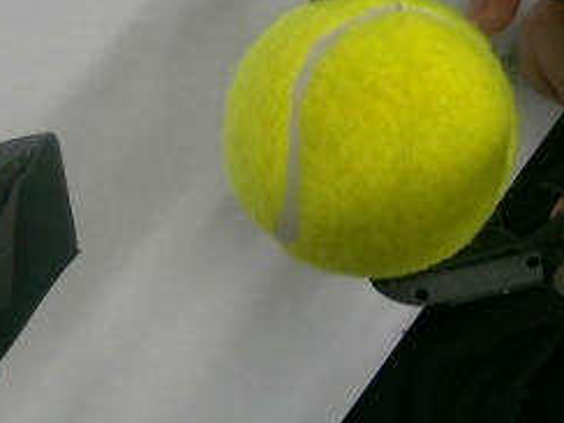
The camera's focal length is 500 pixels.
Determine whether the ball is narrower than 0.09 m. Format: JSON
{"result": true}
